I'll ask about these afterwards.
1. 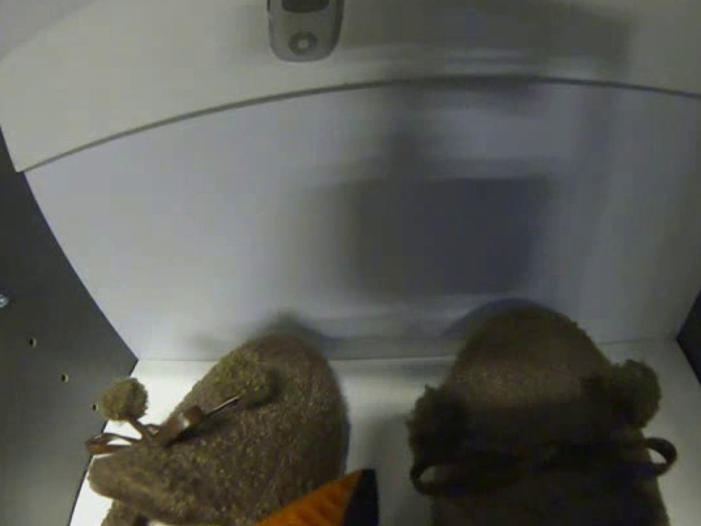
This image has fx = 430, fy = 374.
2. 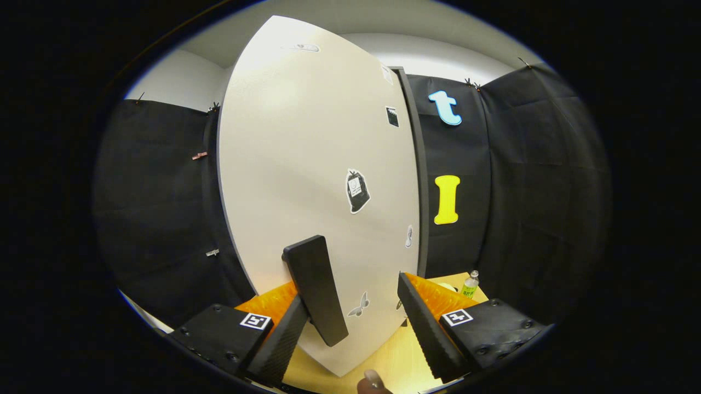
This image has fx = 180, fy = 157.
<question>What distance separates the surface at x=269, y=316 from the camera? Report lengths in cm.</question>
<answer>Approximately 7.6 centimeters.</answer>
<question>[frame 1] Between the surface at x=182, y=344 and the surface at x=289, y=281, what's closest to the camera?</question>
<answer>The surface at x=289, y=281.</answer>
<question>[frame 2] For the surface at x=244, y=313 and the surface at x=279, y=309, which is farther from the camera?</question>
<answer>The surface at x=279, y=309.</answer>
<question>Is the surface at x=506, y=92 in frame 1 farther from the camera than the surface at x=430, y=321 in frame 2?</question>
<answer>Yes.</answer>
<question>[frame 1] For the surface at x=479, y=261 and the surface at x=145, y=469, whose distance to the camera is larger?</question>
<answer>The surface at x=479, y=261.</answer>
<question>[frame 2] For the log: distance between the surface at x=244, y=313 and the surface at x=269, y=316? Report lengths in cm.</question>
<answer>Approximately 1.7 centimeters.</answer>
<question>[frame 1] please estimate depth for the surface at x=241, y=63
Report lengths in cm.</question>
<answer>Approximately 13.4 centimeters.</answer>
